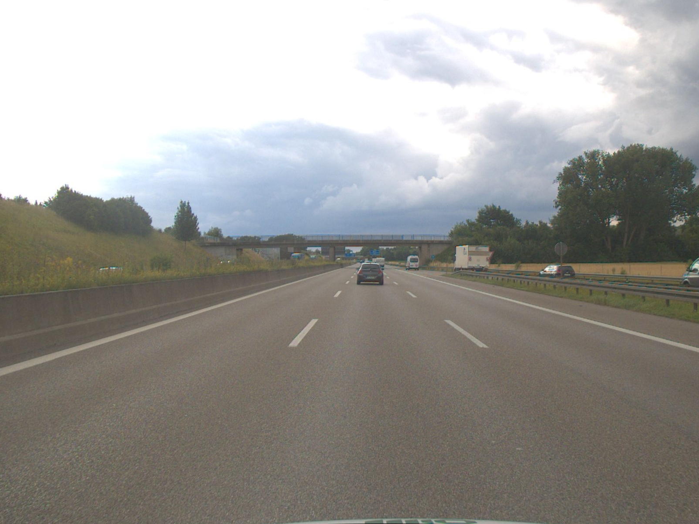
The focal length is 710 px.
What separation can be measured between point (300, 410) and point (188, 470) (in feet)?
7.24

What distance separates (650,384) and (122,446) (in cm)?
647

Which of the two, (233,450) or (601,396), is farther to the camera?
(601,396)

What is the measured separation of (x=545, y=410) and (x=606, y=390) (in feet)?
5.35

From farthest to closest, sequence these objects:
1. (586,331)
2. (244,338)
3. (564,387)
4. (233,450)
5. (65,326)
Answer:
(586,331)
(244,338)
(65,326)
(564,387)
(233,450)

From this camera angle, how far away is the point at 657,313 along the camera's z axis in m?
21.7

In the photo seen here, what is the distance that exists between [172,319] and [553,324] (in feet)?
33.0

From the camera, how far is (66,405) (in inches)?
307

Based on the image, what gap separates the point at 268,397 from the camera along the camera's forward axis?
8.14m

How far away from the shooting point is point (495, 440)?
6120mm

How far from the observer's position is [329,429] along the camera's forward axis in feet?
21.4

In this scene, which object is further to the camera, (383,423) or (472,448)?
(383,423)

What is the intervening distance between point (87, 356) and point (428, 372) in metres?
5.65

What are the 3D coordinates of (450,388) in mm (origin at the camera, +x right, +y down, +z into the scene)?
(1243, 1482, 8640)

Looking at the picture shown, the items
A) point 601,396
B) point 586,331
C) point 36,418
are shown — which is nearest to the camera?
point 36,418

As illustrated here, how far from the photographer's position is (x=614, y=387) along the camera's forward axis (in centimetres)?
875

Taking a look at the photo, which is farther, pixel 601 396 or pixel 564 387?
pixel 564 387

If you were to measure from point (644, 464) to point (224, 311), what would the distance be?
17595 mm

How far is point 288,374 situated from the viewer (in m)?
9.73

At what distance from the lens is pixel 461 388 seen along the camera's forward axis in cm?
857

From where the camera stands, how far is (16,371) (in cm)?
1012

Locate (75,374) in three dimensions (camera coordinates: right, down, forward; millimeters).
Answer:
(-3728, 1463, 9807)

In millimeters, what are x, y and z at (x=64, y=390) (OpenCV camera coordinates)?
(-3452, 1481, 8729)
